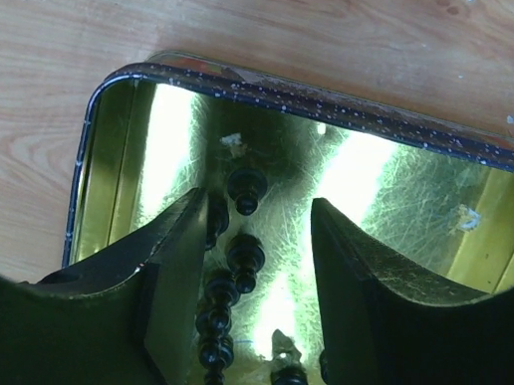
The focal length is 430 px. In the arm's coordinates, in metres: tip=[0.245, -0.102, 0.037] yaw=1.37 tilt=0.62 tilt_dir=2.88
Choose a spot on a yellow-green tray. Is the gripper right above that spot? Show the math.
Yellow-green tray: pixel (91, 120)
Going straight down, the gripper lands at: (256, 184)
Offset right in the picture ≈ -0.044 m
Offset up in the picture ≈ 0.035 m
Picture right, in the arm's axes = (cos(yaw), sin(yaw)) = (cos(1.37), sin(1.37)) = (0.199, 0.980)
Picture up, in the arm's axes = (-sin(yaw), cos(yaw)) = (-0.980, 0.199)
Move = offset right * picture right + offset up * picture up = -0.044 * (0.199, 0.980) + 0.035 * (-0.980, 0.199) = (-0.043, -0.036) m
Target = tip + move = (0.245, -0.102) + (-0.043, -0.036) = (0.202, -0.138) m
Distance to move = sqrt((-0.043)^2 + (-0.036)^2) = 0.056 m
Lined up (within 0.02 m)? 0.056 >= 0.02, so no
